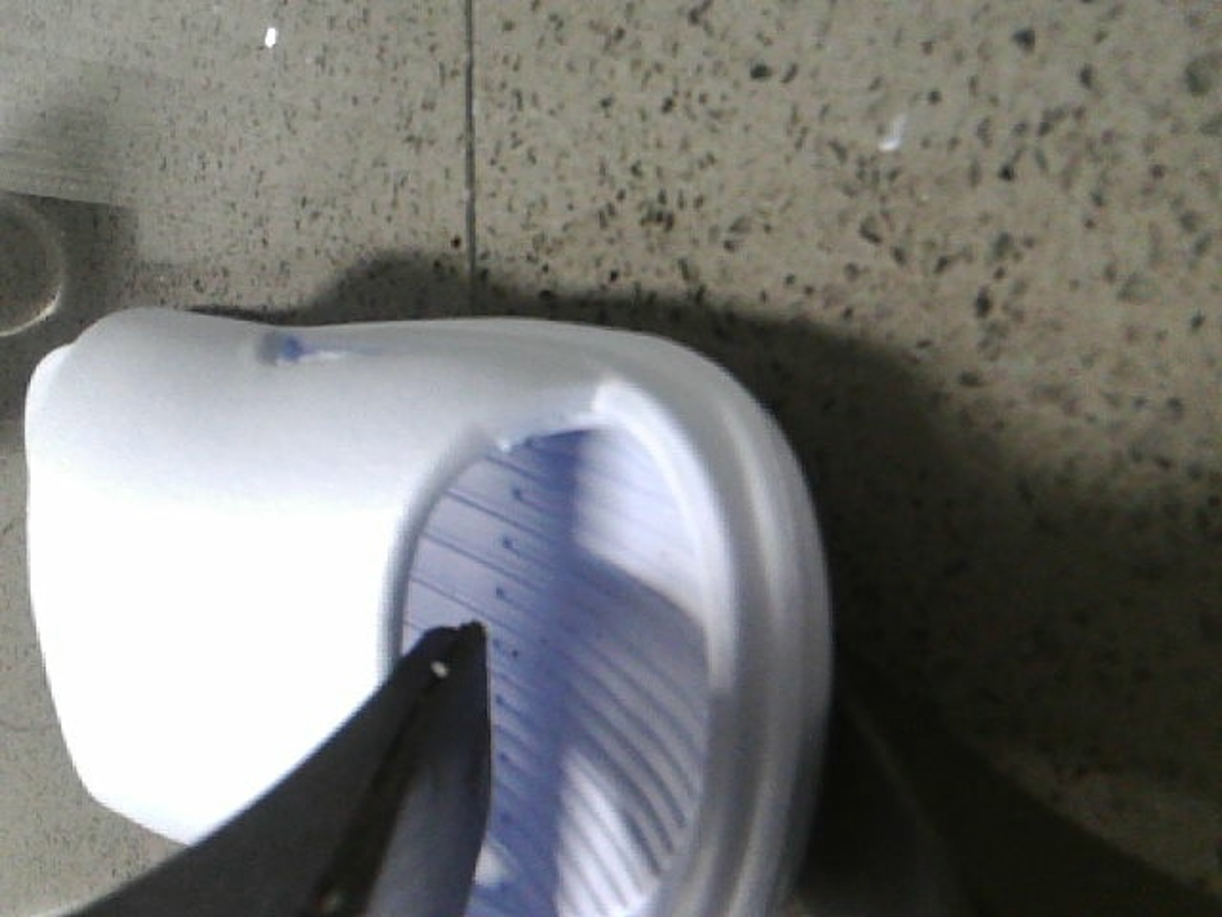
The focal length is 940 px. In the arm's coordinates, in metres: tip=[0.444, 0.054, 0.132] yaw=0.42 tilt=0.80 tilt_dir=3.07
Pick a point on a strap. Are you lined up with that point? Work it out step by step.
Strap: pixel (212, 537)
Spot straight below the gripper: (660, 684)
Gap right in the image: about -0.062 m
Gap up in the image: about 0.018 m
Image right, in the arm's axes = (cos(yaw), sin(yaw)) = (cos(0.42), sin(0.42)) = (0.913, 0.408)
Image up, in the arm's axes = (-sin(yaw), cos(yaw)) = (-0.408, 0.913)
Move = gap right * image right + gap up * image up = -0.062 * (0.913, 0.408) + 0.018 * (-0.408, 0.913) = (-0.064, -0.009) m
Target = tip + move = (0.444, 0.054) + (-0.064, -0.009) = (0.380, 0.045) m
Length of the move = sqrt((-0.064)^2 + (-0.009)^2) = 0.065 m
Lined up (within 0.02 m)? 0.065 >= 0.02, so no
